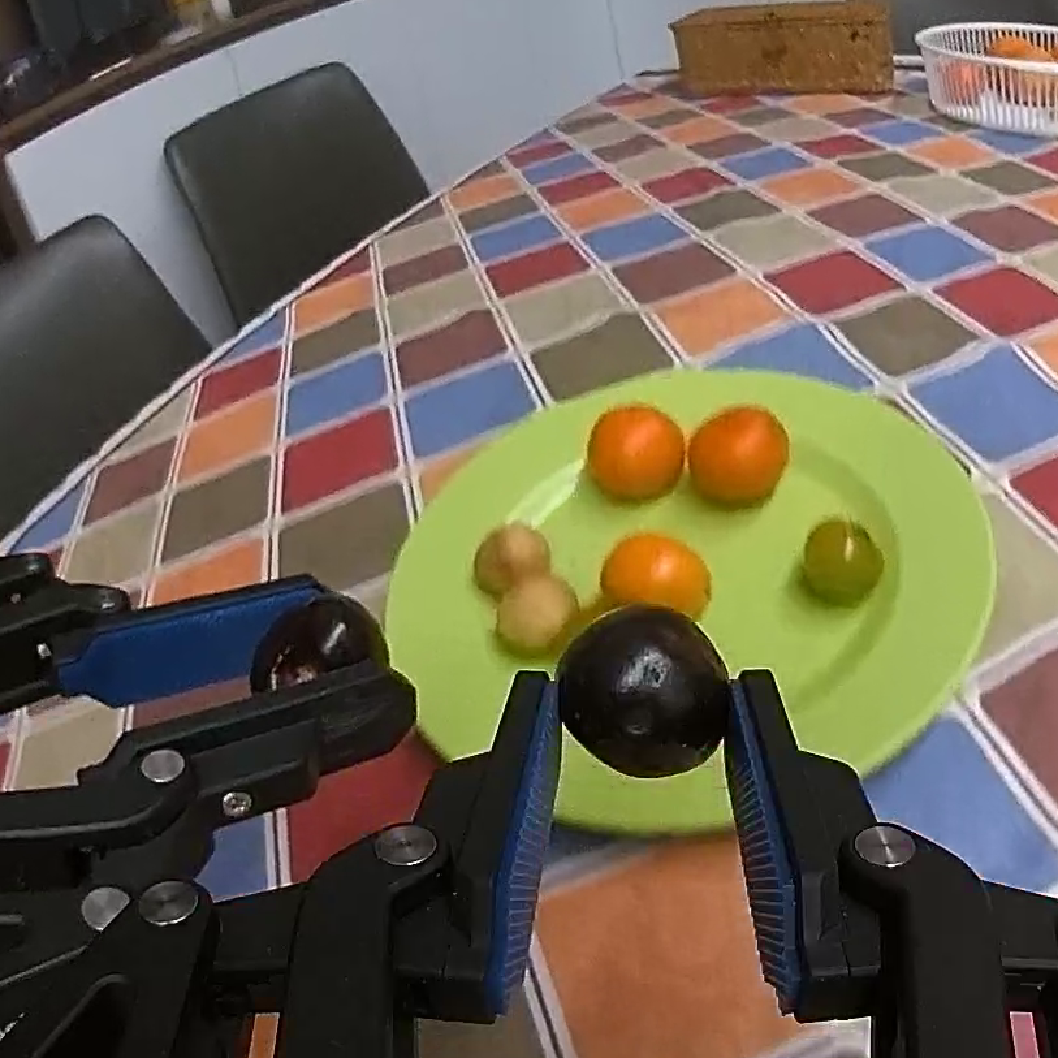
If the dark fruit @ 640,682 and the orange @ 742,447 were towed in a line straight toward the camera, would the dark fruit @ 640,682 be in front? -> yes
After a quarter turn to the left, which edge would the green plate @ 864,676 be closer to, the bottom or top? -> top
